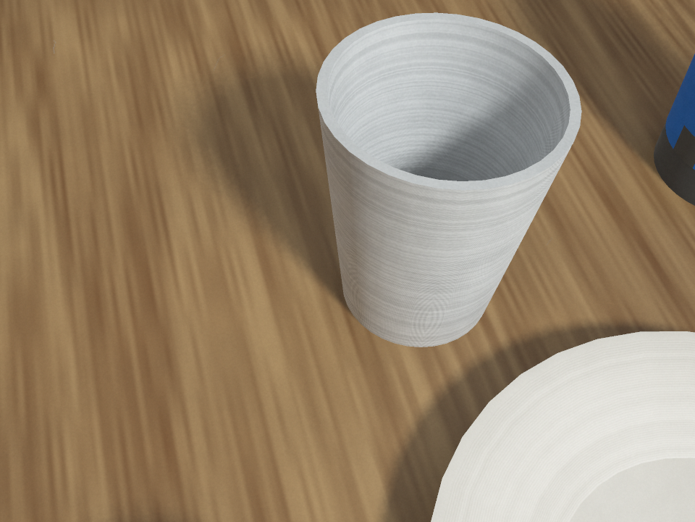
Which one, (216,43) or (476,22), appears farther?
(216,43)

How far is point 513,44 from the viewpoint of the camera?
0.260m

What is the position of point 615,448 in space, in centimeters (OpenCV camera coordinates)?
(7.9, 5.5, 26.5)

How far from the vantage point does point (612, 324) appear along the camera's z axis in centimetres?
30.2

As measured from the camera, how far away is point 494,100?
274 mm

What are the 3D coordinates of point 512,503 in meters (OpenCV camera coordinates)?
(0.046, 0.067, 0.248)

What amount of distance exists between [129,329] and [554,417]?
137mm

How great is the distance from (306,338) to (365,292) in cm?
2.9

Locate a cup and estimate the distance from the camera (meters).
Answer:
(439, 129), 0.289 meters

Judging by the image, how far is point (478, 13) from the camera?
40.8 cm

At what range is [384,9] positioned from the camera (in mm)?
407

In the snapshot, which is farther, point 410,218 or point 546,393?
point 546,393

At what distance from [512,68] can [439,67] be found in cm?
2.3

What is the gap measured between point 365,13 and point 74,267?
0.594ft

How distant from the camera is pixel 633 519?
0.255m

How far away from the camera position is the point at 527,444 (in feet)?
0.845

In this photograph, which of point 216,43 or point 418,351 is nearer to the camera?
point 418,351

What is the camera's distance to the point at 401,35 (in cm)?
26.4
